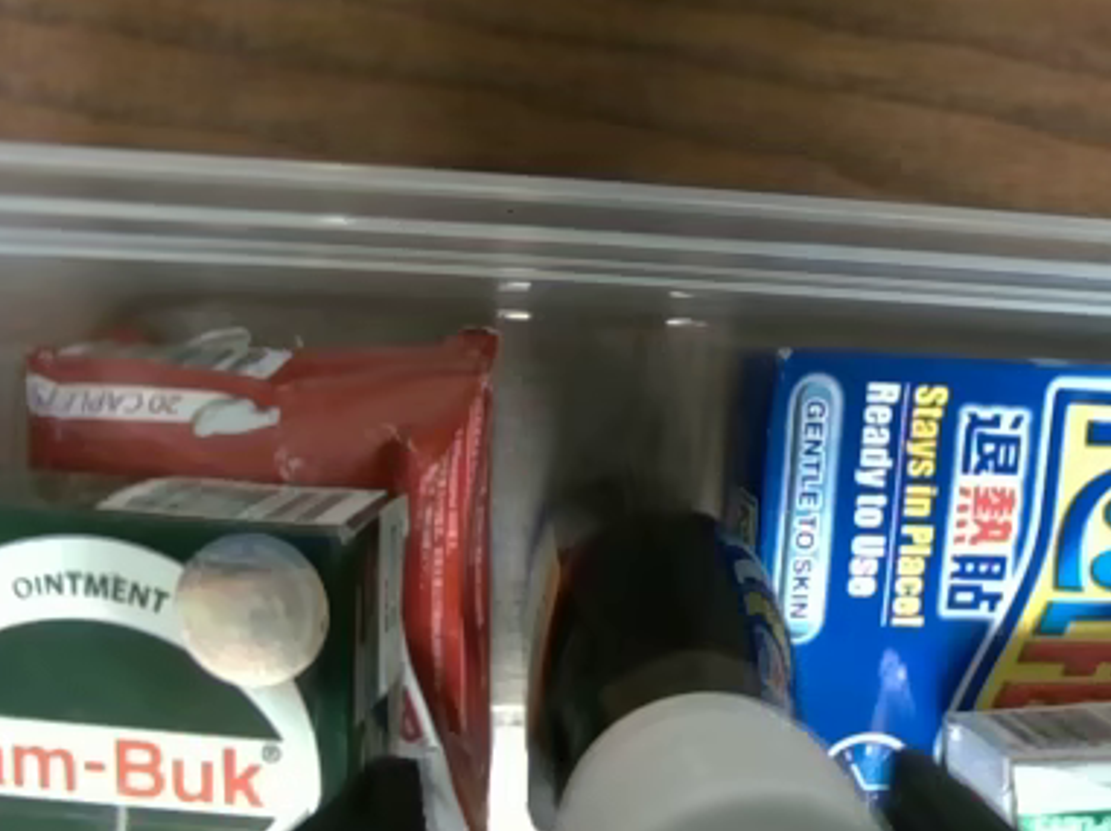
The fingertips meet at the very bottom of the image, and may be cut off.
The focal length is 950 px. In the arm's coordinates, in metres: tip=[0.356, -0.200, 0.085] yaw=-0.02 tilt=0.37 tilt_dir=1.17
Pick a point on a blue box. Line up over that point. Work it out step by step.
Blue box: pixel (1045, 532)
Where the gripper would land: (619, 801)
Offset right in the image ≈ 0.082 m
Offset up in the image ≈ 0.016 m
Image right, in the arm's axes = (cos(yaw), sin(yaw)) = (cos(-0.02), sin(-0.02)) = (1.000, -0.020)
Image up, in the arm's axes = (-sin(yaw), cos(yaw)) = (0.020, 1.000)
Move = offset right × image right + offset up × image up = 0.082 × (1.000, -0.020) + 0.016 × (0.020, 1.000) = (0.082, 0.014) m
New position = tip + move = (0.356, -0.200) + (0.082, 0.014) = (0.438, -0.186) m
Distance to move = √(0.082² + 0.014²) = 0.083 m
Already lined up (within 0.02 m)? 0.083 ≥ 0.02, so no
